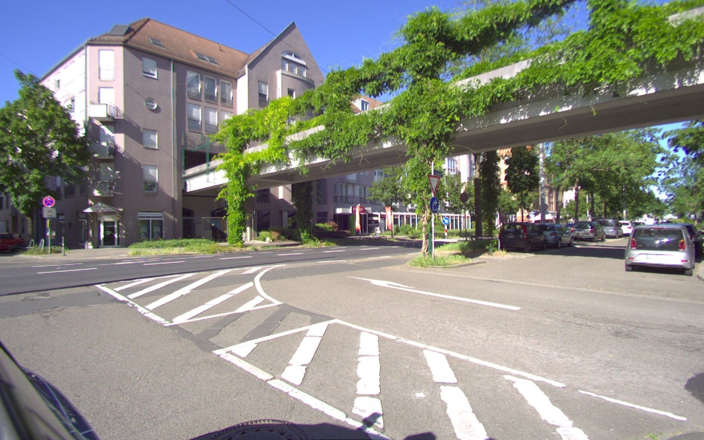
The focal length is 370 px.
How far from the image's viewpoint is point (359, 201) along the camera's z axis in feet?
152

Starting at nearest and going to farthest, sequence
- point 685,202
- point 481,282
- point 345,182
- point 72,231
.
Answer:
point 481,282, point 72,231, point 345,182, point 685,202

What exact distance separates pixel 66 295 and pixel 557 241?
22219 millimetres

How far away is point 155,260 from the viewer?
16140mm

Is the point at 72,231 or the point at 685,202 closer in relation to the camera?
the point at 72,231

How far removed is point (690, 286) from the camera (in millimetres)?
8832

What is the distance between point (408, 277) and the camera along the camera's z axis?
10.7 meters

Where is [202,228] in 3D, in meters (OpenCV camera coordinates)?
(-12.68, 0.82, 32.28)

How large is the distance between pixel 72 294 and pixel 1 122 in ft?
69.3

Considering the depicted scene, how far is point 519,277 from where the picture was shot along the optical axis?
10.2 meters

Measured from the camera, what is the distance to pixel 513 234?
18690 mm

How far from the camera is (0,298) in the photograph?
7503mm

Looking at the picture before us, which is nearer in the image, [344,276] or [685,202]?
[344,276]

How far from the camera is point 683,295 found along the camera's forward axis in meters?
7.59

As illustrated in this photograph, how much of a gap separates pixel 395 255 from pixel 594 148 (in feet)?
96.3

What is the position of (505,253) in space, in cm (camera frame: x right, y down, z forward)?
(727, 153, 1679)

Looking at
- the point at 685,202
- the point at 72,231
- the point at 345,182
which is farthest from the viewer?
the point at 685,202

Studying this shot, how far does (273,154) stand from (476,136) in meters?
10.7

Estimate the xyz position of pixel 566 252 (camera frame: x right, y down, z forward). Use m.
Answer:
(12.28, 1.80, 20.44)

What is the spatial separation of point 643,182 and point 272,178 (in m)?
44.4

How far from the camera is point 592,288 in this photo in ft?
27.9

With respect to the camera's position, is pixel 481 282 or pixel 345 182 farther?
pixel 345 182

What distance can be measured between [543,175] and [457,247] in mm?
15765
